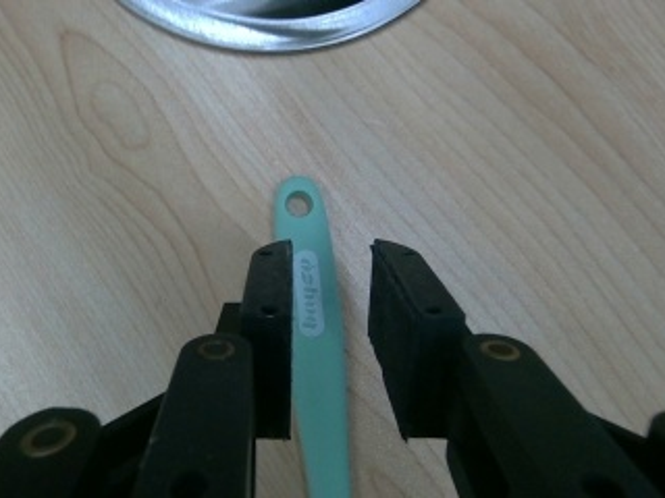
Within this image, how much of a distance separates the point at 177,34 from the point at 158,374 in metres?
0.106

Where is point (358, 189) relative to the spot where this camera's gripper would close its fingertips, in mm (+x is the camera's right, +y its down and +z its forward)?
(9, -25, 29)

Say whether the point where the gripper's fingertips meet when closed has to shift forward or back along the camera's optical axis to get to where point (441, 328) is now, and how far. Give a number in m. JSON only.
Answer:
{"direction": "back", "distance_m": 0.038}

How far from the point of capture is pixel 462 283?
14.4cm

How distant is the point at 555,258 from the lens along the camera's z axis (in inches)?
5.80

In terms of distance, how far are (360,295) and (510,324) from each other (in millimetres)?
47

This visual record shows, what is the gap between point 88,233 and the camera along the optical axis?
0.435 feet

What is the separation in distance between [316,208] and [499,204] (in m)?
0.058

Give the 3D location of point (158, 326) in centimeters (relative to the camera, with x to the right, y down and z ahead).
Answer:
(-5.3, 2.4, 13.3)

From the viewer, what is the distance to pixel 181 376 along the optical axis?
0.062 metres

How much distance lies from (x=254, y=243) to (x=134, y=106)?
0.057 metres

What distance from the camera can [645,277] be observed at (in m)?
0.150

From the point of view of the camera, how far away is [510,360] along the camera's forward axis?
0.070m

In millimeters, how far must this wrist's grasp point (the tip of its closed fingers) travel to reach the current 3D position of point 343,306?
30

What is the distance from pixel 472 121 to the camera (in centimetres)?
14.7

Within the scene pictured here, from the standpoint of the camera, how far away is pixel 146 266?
13.4 centimetres

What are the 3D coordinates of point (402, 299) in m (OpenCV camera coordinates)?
(0.012, 0.009, 0.082)

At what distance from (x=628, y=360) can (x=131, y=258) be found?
0.157m

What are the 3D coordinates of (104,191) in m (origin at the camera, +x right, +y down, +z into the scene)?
(-0.070, -0.018, 0.134)

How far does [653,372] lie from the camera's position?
0.148m

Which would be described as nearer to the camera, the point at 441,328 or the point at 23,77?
the point at 441,328

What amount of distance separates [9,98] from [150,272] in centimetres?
7.1

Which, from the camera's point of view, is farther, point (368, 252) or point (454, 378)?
point (368, 252)

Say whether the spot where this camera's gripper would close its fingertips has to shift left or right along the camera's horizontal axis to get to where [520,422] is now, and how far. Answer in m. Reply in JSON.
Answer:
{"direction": "right", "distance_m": 0.024}

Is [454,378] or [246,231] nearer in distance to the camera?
[454,378]
